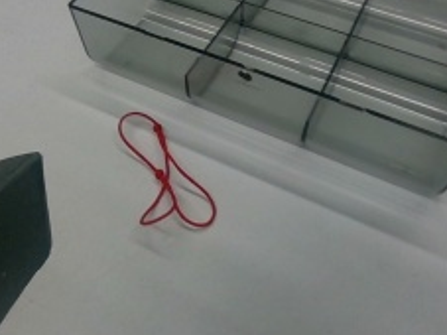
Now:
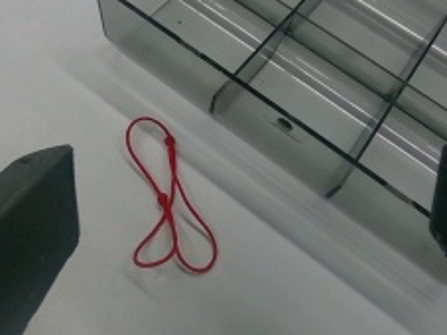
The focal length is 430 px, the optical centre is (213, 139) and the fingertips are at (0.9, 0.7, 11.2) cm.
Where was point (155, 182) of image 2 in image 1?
[151, 162]
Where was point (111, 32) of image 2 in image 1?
[93, 53]
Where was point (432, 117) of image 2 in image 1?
[385, 61]
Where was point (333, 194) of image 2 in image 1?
[306, 133]
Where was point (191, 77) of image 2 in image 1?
[168, 75]
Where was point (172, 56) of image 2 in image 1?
[150, 64]
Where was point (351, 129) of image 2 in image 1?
[317, 87]
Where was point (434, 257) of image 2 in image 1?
[413, 174]
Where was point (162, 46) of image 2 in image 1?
[140, 58]
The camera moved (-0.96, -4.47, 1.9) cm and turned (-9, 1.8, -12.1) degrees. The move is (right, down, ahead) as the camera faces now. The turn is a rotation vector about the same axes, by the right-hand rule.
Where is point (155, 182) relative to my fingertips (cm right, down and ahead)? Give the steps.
Same point in image 1: (151, 162)
Lens distortion: small
With the camera's turn undone = (151, 162) rotated by (9, -1.8, 12.1) degrees = (140, 80)
Disparity in y = 80 − 182 = -102 px
Pixels from centre = 80 − 139 = -59 px
Depth = (focal length × move down − pixels from centre × move ahead) ÷ disparity = (430 × (-4.47) − (-59) × 1.9) ÷ (-102) = (-1922.1 − (-112.1)) ÷ (-102) = -1810 ÷ (-102) = 17.7 cm
Right of the camera = (x − centre x) × depth ÷ focal length = (155 − 213) × 17.7 ÷ 430 = -2.4 cm
Down from the camera = (y − centre y) × depth ÷ focal length = (182 − 139) × 17.7 ÷ 430 = 1.8 cm
Offset = (right, down, depth) − fingertips = (-2.4, 1.8, 17.7) − (0.9, 0.7, 11.2) = (-3.3, 1.1, 6.5) cm
Would the fingertips close on that exact spot? no
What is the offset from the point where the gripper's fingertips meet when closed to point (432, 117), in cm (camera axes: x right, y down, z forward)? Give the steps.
Same point in image 1: (385, 61)
Lens distortion: small
With the camera's turn undone = (385, 61) rotated by (9, -1.8, 12.1) degrees = (395, 29)
Disparity in y = 29 − 117 = -88 px
Pixels from centre = 29 − 139 = -110 px
Depth = (focal length × move down − pixels from centre × move ahead) ÷ disparity = (430 × (-4.47) − (-110) × 1.9) ÷ (-88) = (-1922.1 − (-209)) ÷ (-88) = -1713.1 ÷ (-88) = 19.5 cm
Right of the camera = (x − centre x) × depth ÷ focal length = (432 − 213) × 19.5 ÷ 430 = 9.9 cm
Down from the camera = (y − centre y) × depth ÷ focal length = (117 − 139) × 19.5 ÷ 430 = -1.0 cm
Offset = (right, down, depth) − fingertips = (9.9, -1.0, 19.5) − (0.9, 0.7, 11.2) = (9.0, -1.7, 8.3) cm
Would the fingertips close on that exact spot? no
